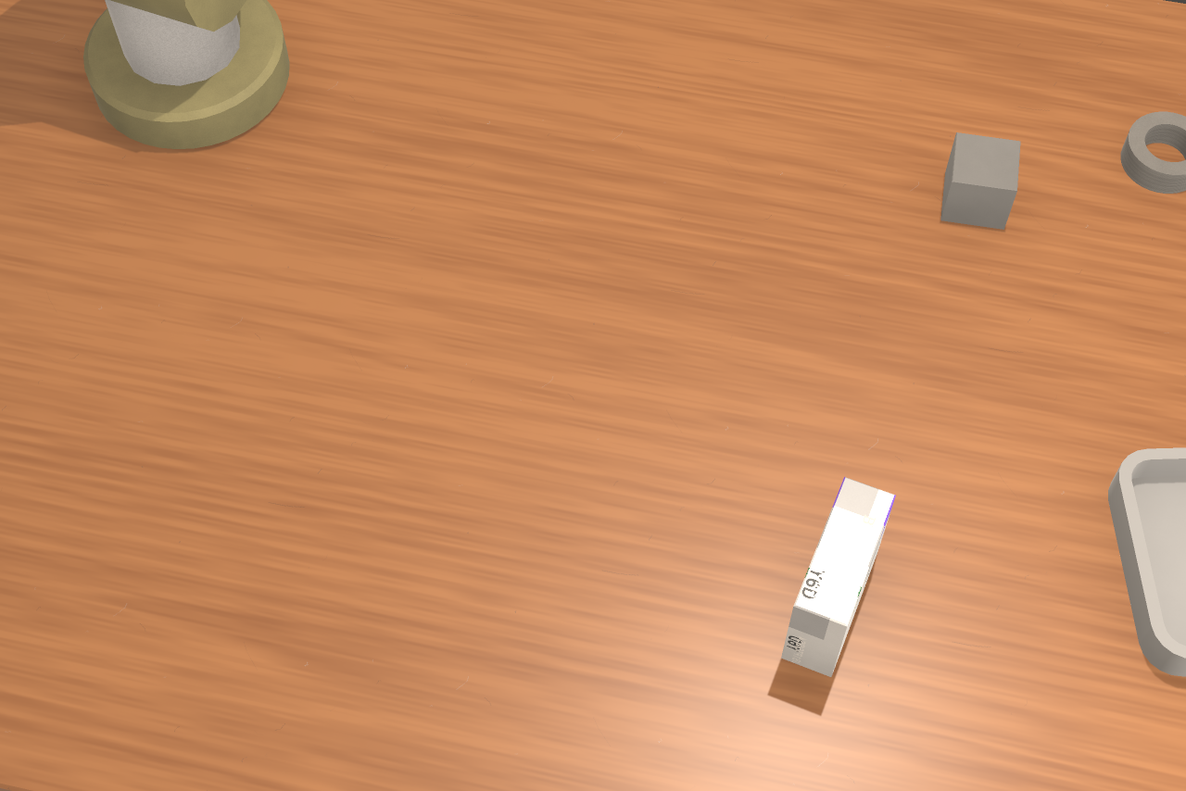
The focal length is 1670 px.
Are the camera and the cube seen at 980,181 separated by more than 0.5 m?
Yep

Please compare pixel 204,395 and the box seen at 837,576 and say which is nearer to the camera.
box seen at 837,576

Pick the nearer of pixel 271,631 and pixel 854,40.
pixel 271,631

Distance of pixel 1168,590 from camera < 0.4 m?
Nope

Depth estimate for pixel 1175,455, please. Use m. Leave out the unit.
0.954

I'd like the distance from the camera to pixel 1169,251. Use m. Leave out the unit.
1.058

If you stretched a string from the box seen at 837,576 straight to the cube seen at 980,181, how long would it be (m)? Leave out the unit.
0.307

